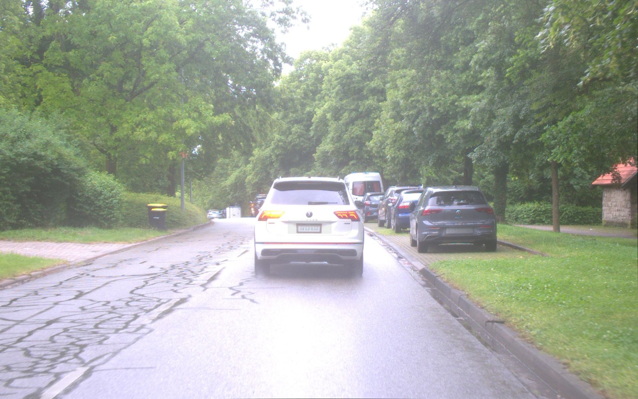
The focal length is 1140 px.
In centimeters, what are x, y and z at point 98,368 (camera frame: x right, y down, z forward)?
(-179, 141, 935)

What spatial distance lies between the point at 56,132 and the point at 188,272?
15.6 m

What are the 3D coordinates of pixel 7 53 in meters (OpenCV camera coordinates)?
(-11.50, -5.24, 42.37)

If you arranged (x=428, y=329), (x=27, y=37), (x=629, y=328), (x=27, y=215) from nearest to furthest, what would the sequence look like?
(x=629, y=328) < (x=428, y=329) < (x=27, y=215) < (x=27, y=37)

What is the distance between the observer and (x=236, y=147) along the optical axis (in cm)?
7374

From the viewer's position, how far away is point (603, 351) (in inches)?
363

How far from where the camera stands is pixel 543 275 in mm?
17050

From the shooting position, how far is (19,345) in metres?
11.3

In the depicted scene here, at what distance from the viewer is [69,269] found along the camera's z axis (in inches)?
895

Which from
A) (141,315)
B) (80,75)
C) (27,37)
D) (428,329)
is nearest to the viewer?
(428,329)

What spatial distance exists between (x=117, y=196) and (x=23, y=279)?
18607mm

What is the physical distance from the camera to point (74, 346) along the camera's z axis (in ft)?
36.1

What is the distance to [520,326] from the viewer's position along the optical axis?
1110 cm

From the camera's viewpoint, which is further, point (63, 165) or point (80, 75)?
point (80, 75)

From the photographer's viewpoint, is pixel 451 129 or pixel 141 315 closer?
pixel 141 315

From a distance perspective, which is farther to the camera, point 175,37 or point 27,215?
point 175,37

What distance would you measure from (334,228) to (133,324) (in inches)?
222

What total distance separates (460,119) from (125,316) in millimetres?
42662

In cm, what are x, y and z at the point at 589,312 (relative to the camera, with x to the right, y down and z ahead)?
(289, 123, 1204)

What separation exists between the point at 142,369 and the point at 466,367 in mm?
2658

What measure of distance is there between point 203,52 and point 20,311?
111 feet

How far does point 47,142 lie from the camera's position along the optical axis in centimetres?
3332

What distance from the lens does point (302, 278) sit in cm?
1811
